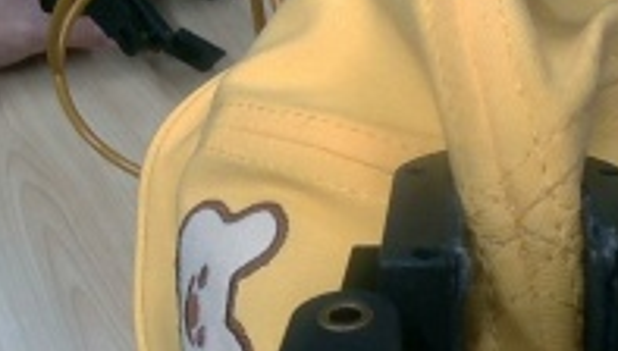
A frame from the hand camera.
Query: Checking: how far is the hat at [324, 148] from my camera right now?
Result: about 12 centimeters
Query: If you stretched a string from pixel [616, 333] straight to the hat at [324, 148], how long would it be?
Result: about 6 centimeters
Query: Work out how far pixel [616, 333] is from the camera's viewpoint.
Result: about 7 centimeters
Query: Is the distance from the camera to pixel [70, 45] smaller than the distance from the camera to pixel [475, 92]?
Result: no
